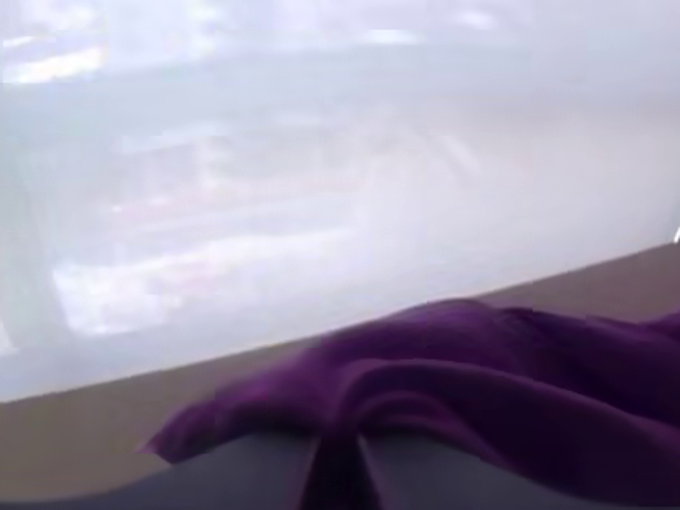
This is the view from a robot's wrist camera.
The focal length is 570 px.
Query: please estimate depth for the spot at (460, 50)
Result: Close to 72.1 centimeters.
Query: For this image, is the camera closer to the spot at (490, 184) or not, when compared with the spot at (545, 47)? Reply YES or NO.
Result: NO
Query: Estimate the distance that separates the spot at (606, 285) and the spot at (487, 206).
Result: 26.5 centimeters
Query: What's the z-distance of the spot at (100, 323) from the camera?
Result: 79.3 centimeters.
